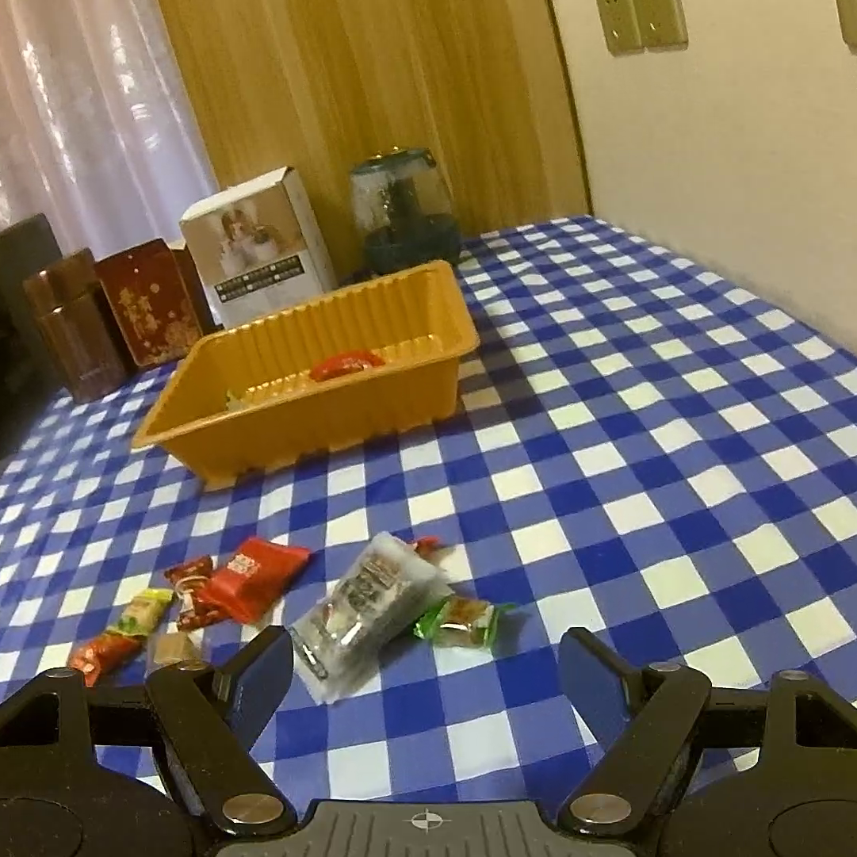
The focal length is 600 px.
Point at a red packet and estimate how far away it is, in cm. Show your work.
Position in the image: (244, 589)
Edge pixels: (231, 558), (275, 601)
Size in the image = sqrt((275 - 231)**2 + (601 - 558)**2) = 62 px
Real size ~ 3.6 cm
Distance = focal length * real size / size in the image = 600 * 3.6 / 62 = 34.8 cm
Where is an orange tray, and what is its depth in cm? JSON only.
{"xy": [227, 417], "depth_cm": 40.1}
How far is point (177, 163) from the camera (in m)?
1.30
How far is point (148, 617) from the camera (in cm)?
34.0
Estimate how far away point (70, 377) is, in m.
0.69
